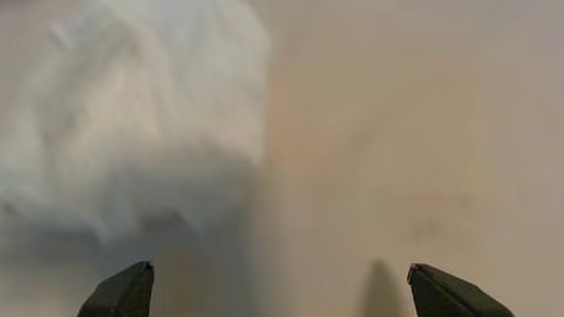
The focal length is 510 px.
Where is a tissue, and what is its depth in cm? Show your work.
Location: (139, 112)
Edges: (16, 103), (265, 121)
Size in the image = √((265 - 16)² + (121 - 103)²) = 250 px
Real size ≈ 6.2 cm
Distance from the camera = focal length × real size / size in the image = 510 × 6.2 / 250 = 12.6 cm
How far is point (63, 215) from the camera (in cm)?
11.9
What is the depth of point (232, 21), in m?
0.138
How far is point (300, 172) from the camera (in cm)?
12.8
